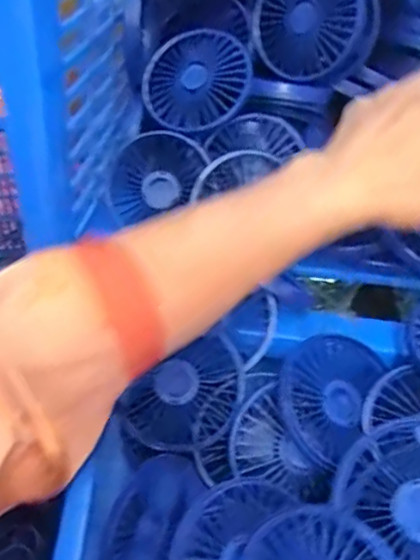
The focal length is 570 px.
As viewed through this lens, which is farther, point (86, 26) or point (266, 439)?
point (86, 26)

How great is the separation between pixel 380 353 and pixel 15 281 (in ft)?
0.80

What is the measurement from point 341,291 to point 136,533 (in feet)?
0.80

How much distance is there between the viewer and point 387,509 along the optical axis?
27.6 centimetres

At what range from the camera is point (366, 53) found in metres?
0.47

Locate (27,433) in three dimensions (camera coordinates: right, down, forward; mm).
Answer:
(-75, 64, 233)

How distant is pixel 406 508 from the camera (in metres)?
0.27

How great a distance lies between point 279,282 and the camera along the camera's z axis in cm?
38.5

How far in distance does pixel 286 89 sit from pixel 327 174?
0.639ft

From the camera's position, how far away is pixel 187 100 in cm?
46.9

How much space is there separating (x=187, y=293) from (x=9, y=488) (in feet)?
0.39

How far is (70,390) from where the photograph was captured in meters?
0.28

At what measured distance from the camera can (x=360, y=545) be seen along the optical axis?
26.4 cm

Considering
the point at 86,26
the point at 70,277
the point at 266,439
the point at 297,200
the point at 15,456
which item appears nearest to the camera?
the point at 15,456

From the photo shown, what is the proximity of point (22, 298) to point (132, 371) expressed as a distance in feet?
0.22

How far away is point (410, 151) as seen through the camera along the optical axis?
0.31 m

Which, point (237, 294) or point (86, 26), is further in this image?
point (86, 26)

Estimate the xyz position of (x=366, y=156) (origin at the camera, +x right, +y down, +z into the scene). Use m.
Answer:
(0.084, -0.065, 0.312)

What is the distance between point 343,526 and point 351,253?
0.775 feet

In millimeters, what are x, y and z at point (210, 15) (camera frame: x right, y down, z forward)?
(1, -222, 505)

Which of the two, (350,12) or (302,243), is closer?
(302,243)

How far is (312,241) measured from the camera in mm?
304

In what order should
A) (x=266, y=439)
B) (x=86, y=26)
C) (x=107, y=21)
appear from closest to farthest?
(x=266, y=439)
(x=86, y=26)
(x=107, y=21)
